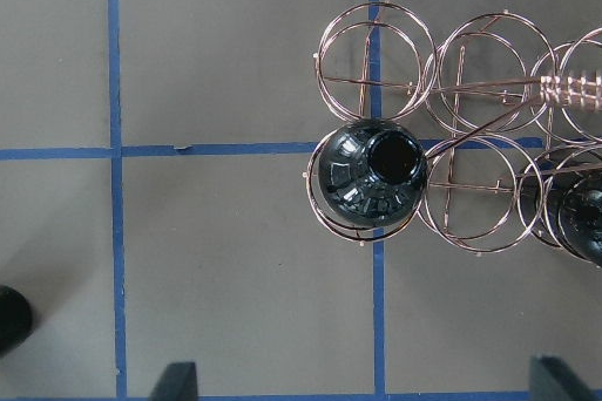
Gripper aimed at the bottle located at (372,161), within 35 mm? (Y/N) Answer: N
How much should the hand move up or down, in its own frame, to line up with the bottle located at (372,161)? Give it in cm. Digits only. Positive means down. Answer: -5
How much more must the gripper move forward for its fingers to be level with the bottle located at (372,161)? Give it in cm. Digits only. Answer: 10
